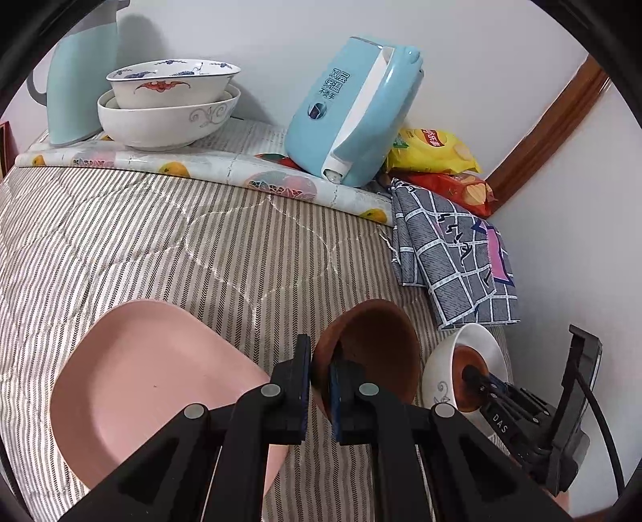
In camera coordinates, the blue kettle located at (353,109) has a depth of 0.219 m.
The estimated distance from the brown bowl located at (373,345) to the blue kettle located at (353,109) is 0.238 m.
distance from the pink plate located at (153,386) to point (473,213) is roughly 0.430 m
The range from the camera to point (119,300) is 0.151 m.
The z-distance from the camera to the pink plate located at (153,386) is 0.125 m.
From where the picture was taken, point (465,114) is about 0.340 m away.
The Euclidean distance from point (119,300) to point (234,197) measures 0.158 m.
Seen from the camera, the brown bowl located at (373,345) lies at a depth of 0.135 m.
